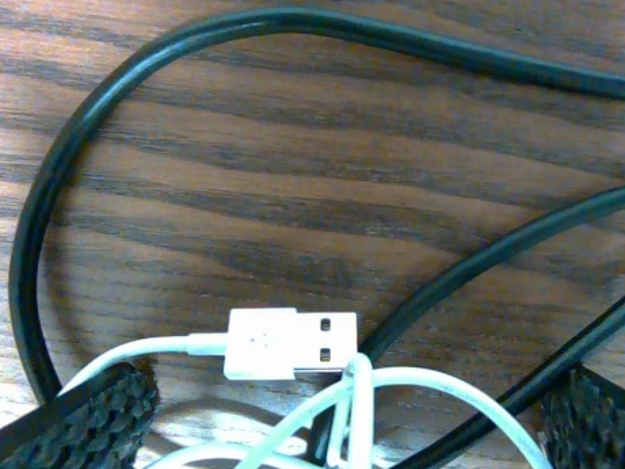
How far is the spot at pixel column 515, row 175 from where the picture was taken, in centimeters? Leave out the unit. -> 8.3
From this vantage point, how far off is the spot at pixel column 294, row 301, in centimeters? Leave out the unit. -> 9.1
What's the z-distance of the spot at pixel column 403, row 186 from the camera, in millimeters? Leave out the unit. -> 85
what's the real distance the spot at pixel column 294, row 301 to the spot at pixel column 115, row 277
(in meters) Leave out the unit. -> 0.037
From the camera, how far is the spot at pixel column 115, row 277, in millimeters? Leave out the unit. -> 93
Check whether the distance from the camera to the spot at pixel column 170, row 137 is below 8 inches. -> yep
